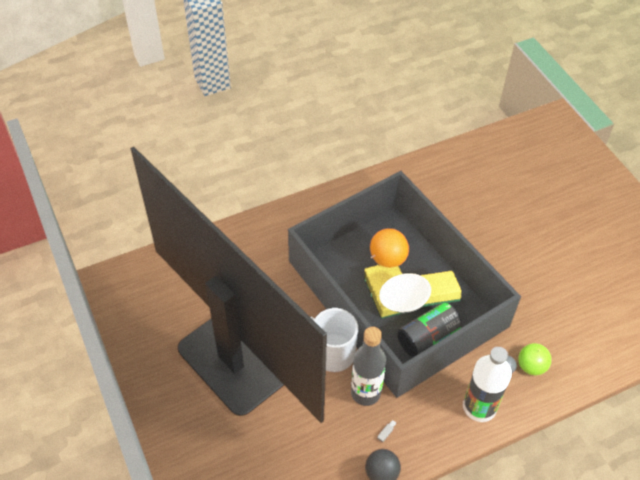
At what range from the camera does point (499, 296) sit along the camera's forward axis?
1762 mm

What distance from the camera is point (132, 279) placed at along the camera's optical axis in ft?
6.110

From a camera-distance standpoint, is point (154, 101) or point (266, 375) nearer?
point (266, 375)

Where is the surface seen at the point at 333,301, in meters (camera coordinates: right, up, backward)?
(0.028, -0.127, -1.759)

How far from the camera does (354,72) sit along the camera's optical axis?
3.424 metres

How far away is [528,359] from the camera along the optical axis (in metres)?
1.697

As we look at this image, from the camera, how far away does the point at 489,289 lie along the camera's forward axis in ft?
5.854

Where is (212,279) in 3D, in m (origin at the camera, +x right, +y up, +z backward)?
(-0.193, -0.071, -1.529)

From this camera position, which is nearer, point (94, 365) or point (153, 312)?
point (94, 365)

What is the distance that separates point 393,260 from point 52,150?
5.979ft

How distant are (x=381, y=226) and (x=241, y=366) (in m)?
0.477

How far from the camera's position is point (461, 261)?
183.3 cm

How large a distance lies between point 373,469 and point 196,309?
0.524 m

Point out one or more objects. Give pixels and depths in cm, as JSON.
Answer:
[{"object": "bowl", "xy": [405, 292], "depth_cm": 175.7}, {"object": "can", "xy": [429, 329], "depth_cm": 171.8}]

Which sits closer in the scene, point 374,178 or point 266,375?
point 266,375

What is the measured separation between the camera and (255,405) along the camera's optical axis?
66.02 inches

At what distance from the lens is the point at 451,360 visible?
5.680ft

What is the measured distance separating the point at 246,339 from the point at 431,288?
410 millimetres
